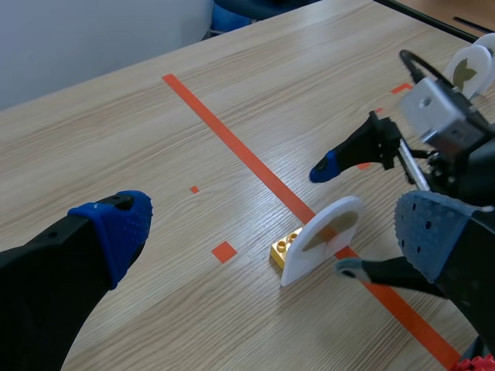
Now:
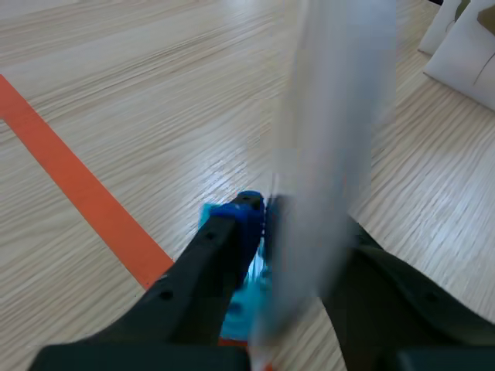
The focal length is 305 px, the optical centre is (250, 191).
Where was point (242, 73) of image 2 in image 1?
[325, 102]
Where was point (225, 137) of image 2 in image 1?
[317, 138]
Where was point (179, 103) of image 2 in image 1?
[291, 119]
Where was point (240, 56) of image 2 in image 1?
[325, 91]
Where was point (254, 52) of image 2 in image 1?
[333, 89]
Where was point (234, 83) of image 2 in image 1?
[321, 108]
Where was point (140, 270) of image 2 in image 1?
[280, 195]
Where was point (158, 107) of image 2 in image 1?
[281, 121]
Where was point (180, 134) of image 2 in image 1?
[293, 136]
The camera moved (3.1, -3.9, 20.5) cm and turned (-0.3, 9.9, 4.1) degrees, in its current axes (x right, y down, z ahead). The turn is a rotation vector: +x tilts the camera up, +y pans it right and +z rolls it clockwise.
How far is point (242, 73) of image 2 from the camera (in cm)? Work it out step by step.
In image 1: (325, 102)
Lens distortion: small
With the camera's turn undone = (325, 102) rotated by (0.3, -9.9, -4.1) degrees = (265, 99)
Parallax in y = 99 - 73 = 26 px
Pixels from centre = 99 - 191 = -92 px
Depth = (focal length * move down - pixels from centre * move ahead) / parallax = (305 * (-3.9) - (-92) * 20.5) / 26 = (-1189.5 - (-1886)) / 26 = 696.5 / 26 = 26.8 cm
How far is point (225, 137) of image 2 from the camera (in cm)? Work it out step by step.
In image 1: (317, 138)
Lens distortion: small
With the camera's turn undone = (317, 138) rotated by (0.3, -9.9, -4.1) degrees = (259, 135)
Parallax in x = 259 - 225 = 34 px
Pixels from centre = 259 - 250 = 9 px
Depth = (focal length * move right - pixels from centre * move ahead) / parallax = (305 * 3.1 - 9 * 20.5) / 34 = (945.5 - 184.5) / 34 = 761 / 34 = 22.4 cm
